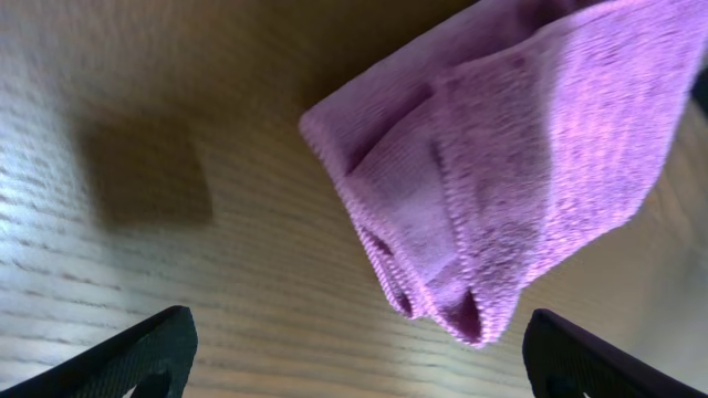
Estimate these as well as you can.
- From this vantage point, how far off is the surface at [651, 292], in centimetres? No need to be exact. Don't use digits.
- Thirty-six centimetres
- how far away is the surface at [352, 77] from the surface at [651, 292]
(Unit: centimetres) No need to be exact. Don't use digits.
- Forty centimetres
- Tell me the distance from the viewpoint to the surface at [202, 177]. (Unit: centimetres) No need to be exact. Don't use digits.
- Eleven centimetres
